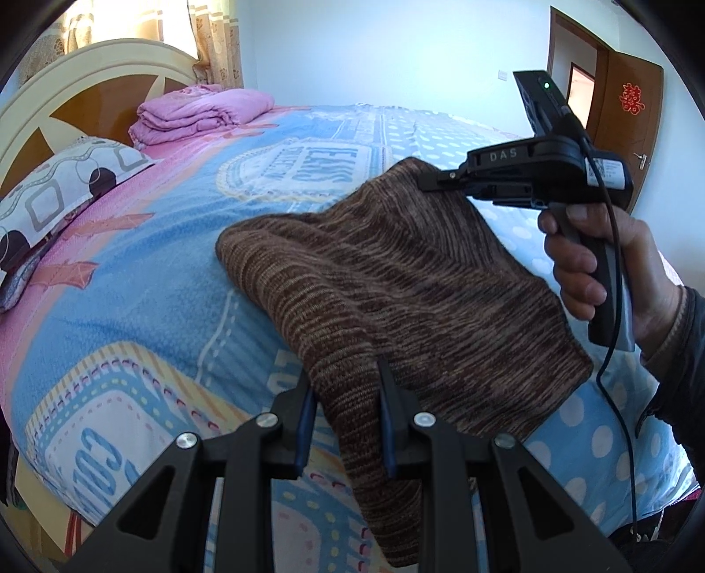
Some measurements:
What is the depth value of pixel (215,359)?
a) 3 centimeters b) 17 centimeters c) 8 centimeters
b
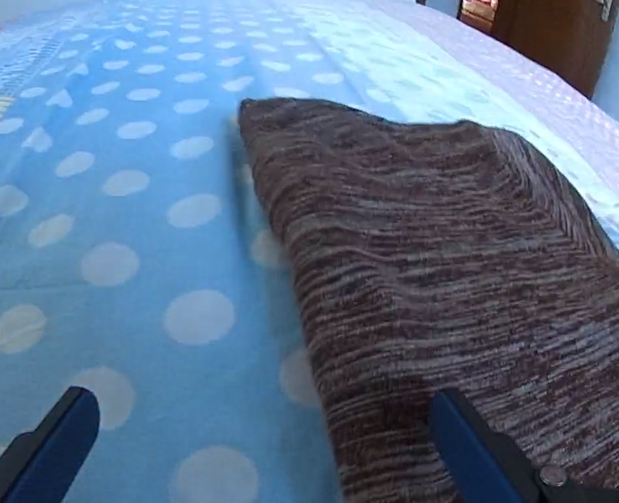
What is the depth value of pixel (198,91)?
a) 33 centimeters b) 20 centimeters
a
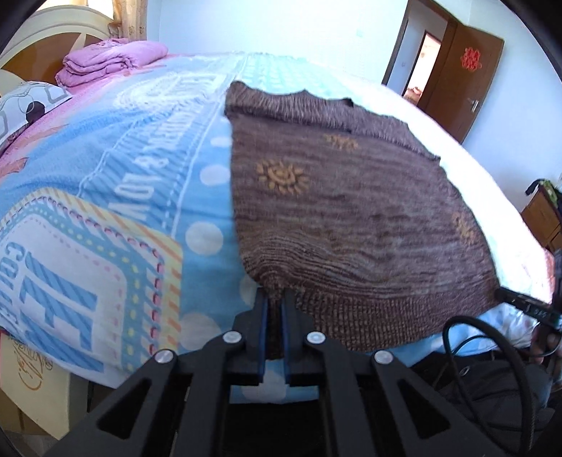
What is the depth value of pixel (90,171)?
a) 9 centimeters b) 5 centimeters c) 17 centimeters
c
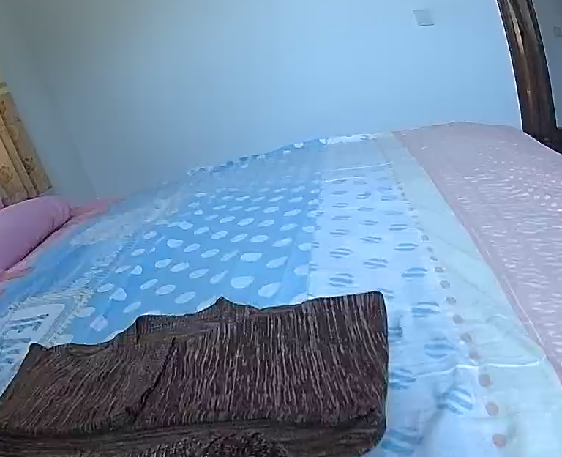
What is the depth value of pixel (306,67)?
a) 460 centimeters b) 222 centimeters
b
